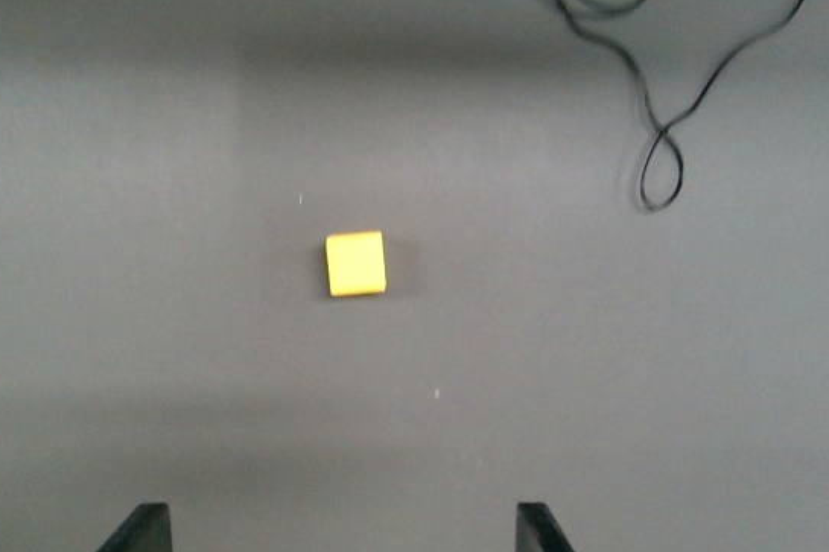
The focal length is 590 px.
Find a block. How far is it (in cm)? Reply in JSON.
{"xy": [355, 266], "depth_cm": 55.0}
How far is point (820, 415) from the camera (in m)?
0.595
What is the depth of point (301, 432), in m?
0.603
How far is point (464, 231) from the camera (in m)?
0.573
